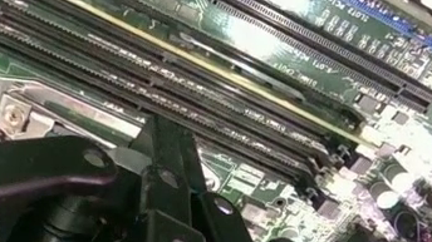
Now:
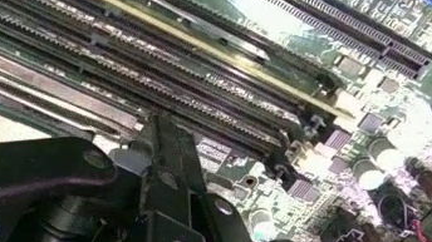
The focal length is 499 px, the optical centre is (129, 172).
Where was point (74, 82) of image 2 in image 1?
[130, 117]
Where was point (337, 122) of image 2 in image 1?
[359, 150]
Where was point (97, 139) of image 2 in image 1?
hidden
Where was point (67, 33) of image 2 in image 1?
[128, 76]
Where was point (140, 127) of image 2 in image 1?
hidden
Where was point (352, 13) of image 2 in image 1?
[370, 59]
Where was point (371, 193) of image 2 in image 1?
[385, 211]
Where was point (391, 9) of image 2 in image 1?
[403, 55]
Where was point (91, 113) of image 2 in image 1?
hidden
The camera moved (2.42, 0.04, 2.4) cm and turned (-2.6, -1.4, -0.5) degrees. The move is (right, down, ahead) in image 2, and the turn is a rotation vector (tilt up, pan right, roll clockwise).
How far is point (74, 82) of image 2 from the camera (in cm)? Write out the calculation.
Same point in image 1: (130, 117)
Lens distortion: small
Without the rotation = (130, 117) rotated by (2.6, 1.4, 0.5) degrees = (143, 94)
Shift in x = 143 − 74 = 69 px
Pixels from centre = 143 − 129 = 14 px
Depth = (focal length × move right − pixels from centre × move ahead) ÷ shift = (499 × 2.42 − 14 × 2.4) ÷ 69 = (1207.58 − 33.6) ÷ 69 = 1173.98 ÷ 69 = 17.0 cm
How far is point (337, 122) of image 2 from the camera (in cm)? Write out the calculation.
Same point in image 1: (359, 150)
Lens distortion: small
Without the rotation = (359, 150) rotated by (2.6, 1.4, 0.5) degrees = (375, 129)
Shift in x = 375 − 337 = 38 px
Pixels from centre = 375 − 129 = 246 px
Depth = (focal length × move right − pixels from centre × move ahead) ÷ shift = (499 × 2.42 − 246 × 2.4) ÷ 38 = (1207.58 − 590.4) ÷ 38 = 617.18 ÷ 38 = 16.2 cm
